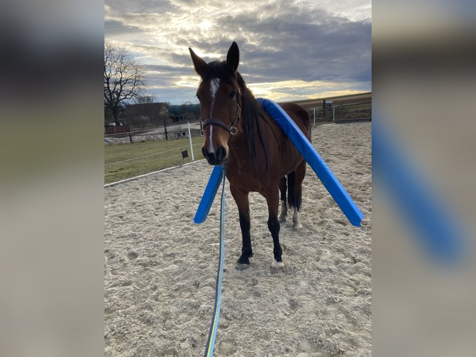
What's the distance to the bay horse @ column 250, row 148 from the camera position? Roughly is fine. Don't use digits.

Eight feet

